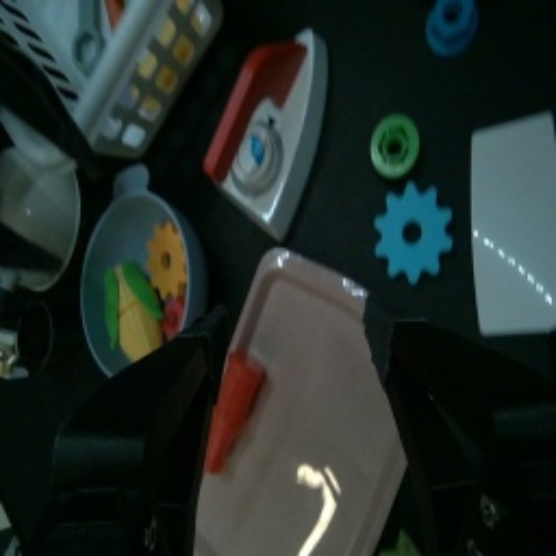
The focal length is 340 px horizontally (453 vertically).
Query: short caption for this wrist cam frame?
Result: Gripper over toys on a dark table
Query: Please tell me the depth of the tray at (302, 402) as seen from the camera. Answer in a sentence.
Result: In this image, the depth of the tray at (302, 402) is roughly 255 mm.
Query: Let me check the distance from the tray at (302, 402) to the point at (333, 363). Answer in a sentence.
Result: In the real scene, the tray at (302, 402) and the point at (333, 363) are separated by 32 mm, point to point.
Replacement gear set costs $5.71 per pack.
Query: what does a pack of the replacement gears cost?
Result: A pack of the replacement gear set costs $5.71.
Query: Range to the point at (337, 205)? Answer in a sentence.
Result: Seen from the camera, the point at (337, 205) lies at a depth of 259 mm.
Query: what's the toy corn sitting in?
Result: A grey-blue toy pan or bowl
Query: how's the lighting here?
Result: Dim, with a few bright reflections
